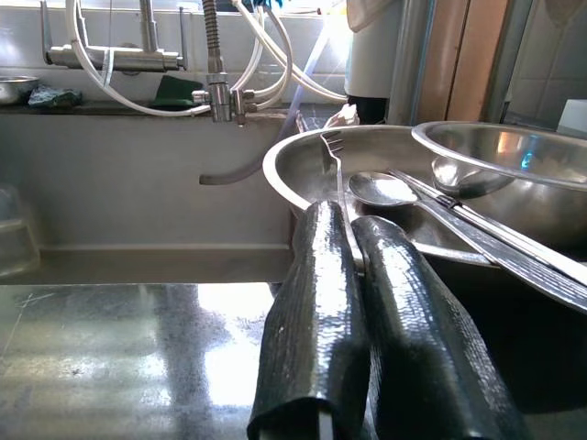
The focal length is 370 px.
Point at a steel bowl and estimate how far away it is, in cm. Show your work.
Position in the image: (15, 87)
Opposite edges: (19, 76), (19, 103)
Apparent size = 103 - 76 = 27 px
True size ≈ 3.9 cm
Distance from the camera = focal length × true size / apparent size = 370 × 3.9 / 27 = 53.4 cm
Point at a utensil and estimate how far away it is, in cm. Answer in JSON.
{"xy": [557, 286], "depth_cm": 9.5}
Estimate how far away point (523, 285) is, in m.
0.108
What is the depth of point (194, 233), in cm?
63.4
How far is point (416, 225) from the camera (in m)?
0.183
